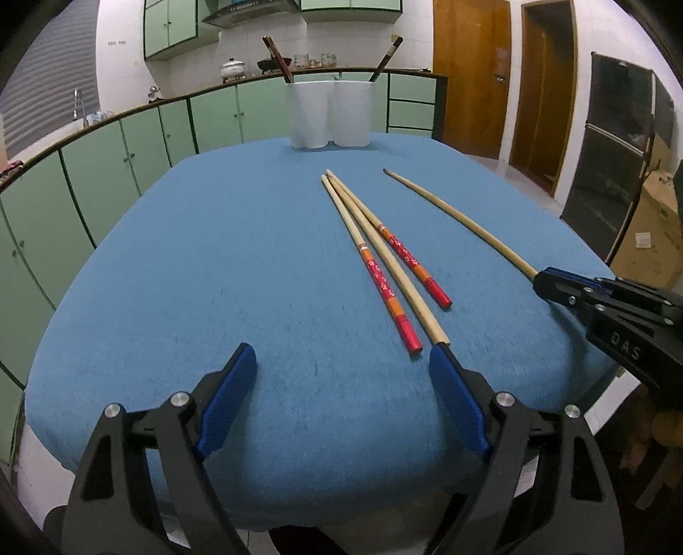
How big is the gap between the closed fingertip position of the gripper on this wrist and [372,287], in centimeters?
4.3

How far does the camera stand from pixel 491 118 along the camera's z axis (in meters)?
2.091

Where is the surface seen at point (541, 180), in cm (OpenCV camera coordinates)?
(204.4, -101.9, 197.7)

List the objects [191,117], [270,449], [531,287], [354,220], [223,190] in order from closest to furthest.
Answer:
[270,449]
[531,287]
[354,220]
[223,190]
[191,117]

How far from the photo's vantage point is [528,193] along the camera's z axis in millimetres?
1651

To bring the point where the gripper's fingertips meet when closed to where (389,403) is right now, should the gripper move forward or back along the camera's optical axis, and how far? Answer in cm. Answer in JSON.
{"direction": "back", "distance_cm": 2.7}

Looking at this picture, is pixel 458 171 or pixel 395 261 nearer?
pixel 395 261

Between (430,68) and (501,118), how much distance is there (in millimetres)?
964

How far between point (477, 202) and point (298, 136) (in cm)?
31.6

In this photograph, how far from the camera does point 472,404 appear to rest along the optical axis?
70 mm

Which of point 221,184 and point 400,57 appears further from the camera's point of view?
point 400,57

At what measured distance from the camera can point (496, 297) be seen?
0.149 metres

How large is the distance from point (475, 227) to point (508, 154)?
300.7 centimetres

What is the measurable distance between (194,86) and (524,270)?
3.141m

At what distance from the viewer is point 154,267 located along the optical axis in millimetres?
178

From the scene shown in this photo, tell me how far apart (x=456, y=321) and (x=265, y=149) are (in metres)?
0.445

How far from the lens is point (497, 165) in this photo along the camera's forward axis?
2190mm

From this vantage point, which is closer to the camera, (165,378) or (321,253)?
(165,378)

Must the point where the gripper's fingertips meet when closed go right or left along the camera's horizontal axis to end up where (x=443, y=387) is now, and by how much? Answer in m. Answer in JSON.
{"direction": "right", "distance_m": 0.042}

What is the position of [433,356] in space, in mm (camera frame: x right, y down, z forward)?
(41, 35, 110)

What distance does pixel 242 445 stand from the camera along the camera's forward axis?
0.088 metres

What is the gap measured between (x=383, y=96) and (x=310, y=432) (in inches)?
85.39

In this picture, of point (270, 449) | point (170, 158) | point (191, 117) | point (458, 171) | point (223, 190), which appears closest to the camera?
point (270, 449)

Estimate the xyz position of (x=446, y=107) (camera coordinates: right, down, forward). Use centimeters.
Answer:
(104.9, -174.5, 208.9)

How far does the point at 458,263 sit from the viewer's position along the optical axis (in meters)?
0.174

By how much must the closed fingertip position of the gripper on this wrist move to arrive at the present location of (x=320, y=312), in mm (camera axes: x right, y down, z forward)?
(-12, -17, 13)

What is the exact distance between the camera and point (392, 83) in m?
1.570
